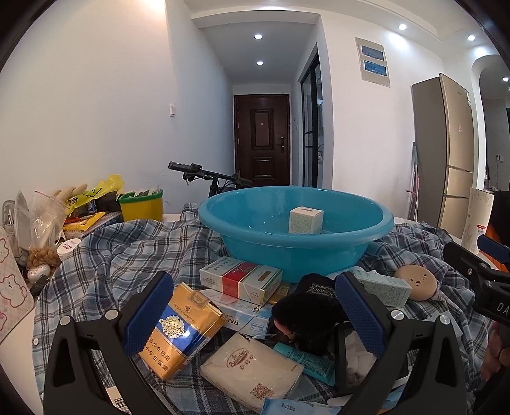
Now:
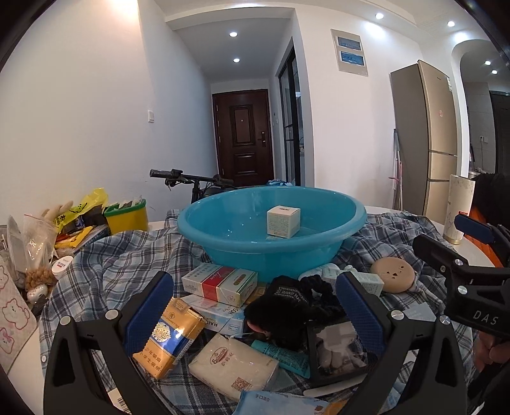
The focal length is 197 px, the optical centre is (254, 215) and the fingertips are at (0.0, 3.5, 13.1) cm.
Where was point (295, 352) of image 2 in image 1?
[319, 357]
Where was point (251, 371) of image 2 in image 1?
[274, 376]
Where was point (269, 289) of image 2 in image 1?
[299, 287]
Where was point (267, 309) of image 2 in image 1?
[299, 307]
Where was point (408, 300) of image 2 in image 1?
[430, 309]
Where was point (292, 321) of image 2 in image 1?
[321, 322]
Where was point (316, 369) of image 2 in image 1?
[344, 376]
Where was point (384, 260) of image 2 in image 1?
[407, 267]
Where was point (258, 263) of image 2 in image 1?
[283, 260]
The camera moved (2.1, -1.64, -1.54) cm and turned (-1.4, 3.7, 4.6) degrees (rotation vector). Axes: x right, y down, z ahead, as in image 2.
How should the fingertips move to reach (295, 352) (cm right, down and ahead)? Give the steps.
Same point in image 1: (319, 357)
Lens distortion: too large to triangulate
Depth ≈ 16.4 cm
Right of the camera ≈ 4.1 cm
Down from the camera ≈ 14.1 cm
Offset = (right, down, depth) − fingertips = (4.1, 14.1, 16.4) − (0.0, 3.5, 13.1) = (4.1, 10.6, 3.3) cm
Is that point where the fingertips would close? no
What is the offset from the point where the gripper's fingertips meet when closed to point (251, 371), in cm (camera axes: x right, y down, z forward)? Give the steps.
Same point in image 1: (274, 376)
Lens distortion: too large to triangulate
Depth ≈ 13.7 cm
Right of the camera ≈ -0.3 cm
Down from the camera ≈ 14.1 cm
Offset = (right, down, depth) − fingertips = (-0.3, 14.1, 13.7) − (0.0, 3.5, 13.1) = (-0.3, 10.6, 0.6) cm
Is that point where the fingertips would close? no
